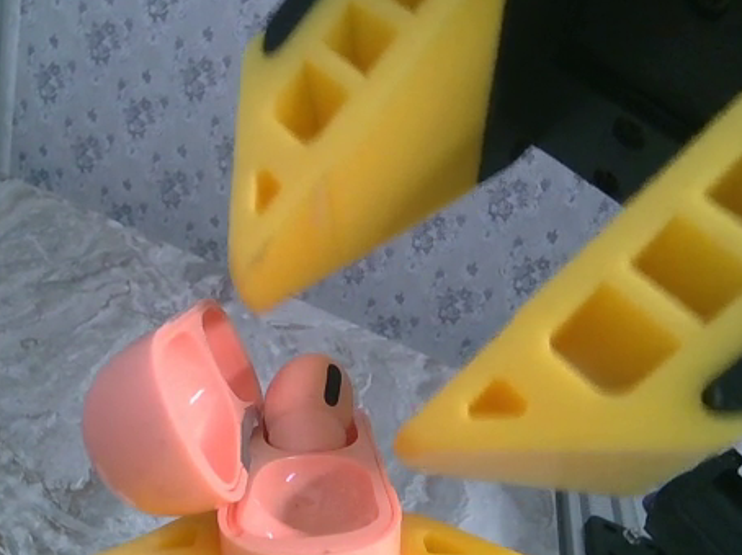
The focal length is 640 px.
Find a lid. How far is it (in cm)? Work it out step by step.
Location: (174, 405)
Edges: (137, 342), (218, 504)
Size in the image = sqrt((218 - 137)**2 + (504 - 342)**2) = 181 px
Real size ~ 2.0 cm
Depth = focal length * real size / size in the image = 640 * 2.0 / 181 = 7.1 cm
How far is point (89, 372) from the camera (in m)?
0.49
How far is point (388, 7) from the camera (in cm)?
9.2
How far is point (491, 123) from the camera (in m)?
0.12
